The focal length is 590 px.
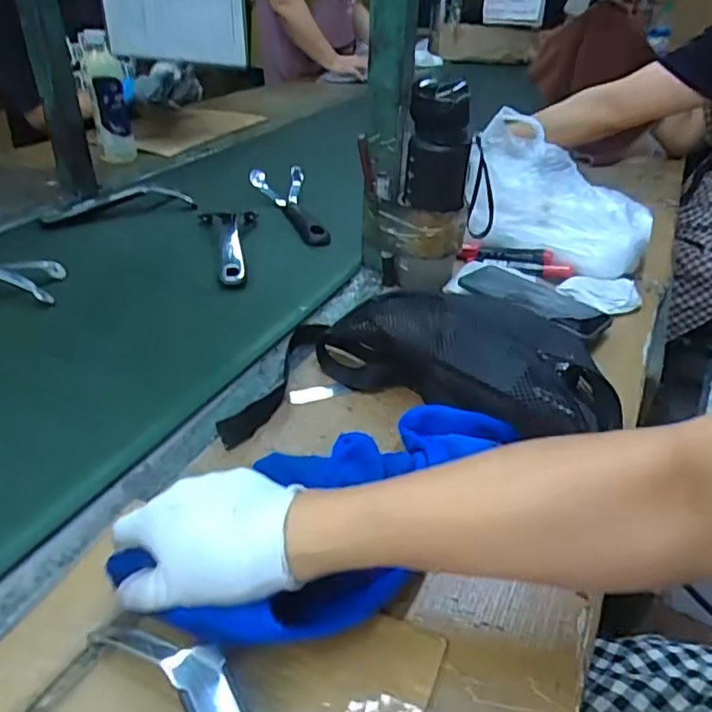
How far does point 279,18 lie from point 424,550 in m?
1.987

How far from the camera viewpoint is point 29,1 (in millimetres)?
815

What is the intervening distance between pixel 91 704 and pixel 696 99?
44.37 inches

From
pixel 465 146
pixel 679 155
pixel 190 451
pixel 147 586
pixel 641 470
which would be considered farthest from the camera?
pixel 679 155

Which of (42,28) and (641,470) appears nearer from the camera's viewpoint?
(641,470)

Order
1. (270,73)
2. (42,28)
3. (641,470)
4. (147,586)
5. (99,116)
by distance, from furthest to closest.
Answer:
1. (270,73)
2. (99,116)
3. (42,28)
4. (147,586)
5. (641,470)

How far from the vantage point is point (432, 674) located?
13.70 inches

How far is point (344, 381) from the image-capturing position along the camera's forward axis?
0.577 meters

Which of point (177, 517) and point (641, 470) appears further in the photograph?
point (177, 517)

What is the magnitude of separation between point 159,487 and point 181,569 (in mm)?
146

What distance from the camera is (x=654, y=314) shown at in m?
0.706

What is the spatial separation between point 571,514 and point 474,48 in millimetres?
2433

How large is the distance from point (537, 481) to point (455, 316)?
241mm

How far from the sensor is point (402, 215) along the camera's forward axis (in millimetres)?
676

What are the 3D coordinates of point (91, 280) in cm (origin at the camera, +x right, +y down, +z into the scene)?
(-32.6, -9.3, 72.9)

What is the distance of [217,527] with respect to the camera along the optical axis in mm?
327

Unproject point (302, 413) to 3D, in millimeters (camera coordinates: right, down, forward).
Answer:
(-50, 52, 543)

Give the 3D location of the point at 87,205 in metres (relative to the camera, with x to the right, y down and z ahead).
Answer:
(-0.398, -0.223, 0.876)

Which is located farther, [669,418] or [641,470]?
[669,418]

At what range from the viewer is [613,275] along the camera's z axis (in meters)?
0.737

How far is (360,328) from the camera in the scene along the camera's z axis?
0.566 metres

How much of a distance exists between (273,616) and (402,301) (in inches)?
12.69

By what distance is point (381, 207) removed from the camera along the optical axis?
0.687 m
